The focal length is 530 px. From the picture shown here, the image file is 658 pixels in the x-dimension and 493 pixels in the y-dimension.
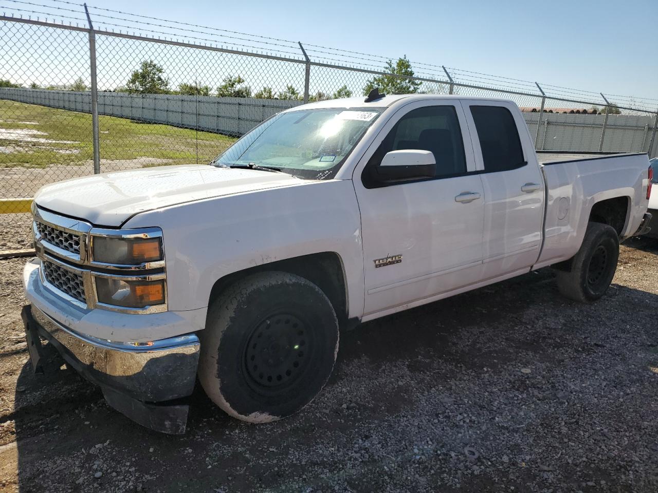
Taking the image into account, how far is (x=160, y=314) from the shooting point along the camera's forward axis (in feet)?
8.32

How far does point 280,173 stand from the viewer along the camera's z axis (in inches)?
135

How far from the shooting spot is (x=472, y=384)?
3.71 m

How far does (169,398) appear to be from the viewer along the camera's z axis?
265cm

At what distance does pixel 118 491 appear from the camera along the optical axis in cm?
254

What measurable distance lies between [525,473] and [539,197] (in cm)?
248

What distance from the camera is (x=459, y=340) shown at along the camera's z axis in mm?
4449

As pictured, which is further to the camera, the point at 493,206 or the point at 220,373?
the point at 493,206

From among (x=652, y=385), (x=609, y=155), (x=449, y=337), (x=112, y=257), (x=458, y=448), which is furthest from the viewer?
(x=609, y=155)

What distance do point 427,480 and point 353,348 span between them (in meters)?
1.62

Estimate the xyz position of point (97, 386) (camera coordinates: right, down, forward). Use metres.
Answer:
(-1.52, 0.92, 3.47)

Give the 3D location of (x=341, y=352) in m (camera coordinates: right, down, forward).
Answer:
(0.10, 0.84, 4.18)

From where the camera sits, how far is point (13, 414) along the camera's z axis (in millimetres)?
3123

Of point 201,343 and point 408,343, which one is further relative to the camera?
point 408,343

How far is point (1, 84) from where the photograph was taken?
6.79 metres

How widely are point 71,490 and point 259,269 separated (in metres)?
1.42

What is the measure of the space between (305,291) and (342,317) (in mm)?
486

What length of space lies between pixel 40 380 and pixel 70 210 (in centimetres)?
142

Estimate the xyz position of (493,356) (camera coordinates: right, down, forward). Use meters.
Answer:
(1.30, 0.87, 4.18)

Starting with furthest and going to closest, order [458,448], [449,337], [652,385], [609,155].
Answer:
1. [609,155]
2. [449,337]
3. [652,385]
4. [458,448]

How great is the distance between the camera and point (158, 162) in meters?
14.6

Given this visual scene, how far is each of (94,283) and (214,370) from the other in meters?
0.75

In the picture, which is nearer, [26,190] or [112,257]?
[112,257]
